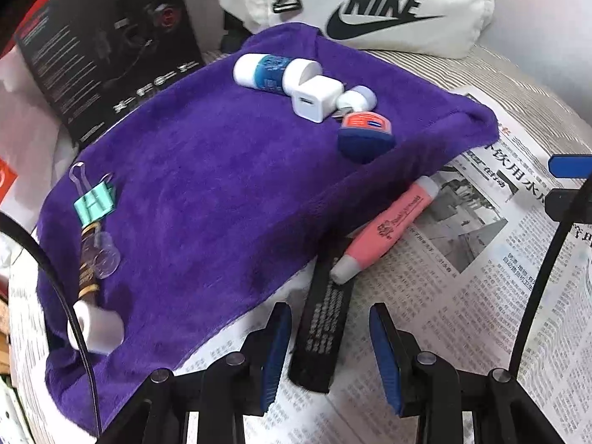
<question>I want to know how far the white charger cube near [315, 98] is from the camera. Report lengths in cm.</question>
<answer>16.1 cm</answer>
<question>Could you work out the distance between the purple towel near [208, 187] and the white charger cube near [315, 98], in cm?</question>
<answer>9.7 cm</answer>
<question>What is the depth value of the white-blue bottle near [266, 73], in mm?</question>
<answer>176 mm</answer>
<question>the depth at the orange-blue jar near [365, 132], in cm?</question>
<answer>14.5 cm</answer>
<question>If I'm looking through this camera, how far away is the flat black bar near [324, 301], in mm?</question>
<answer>119 mm</answer>
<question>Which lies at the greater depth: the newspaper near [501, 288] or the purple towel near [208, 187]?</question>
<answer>The purple towel</answer>
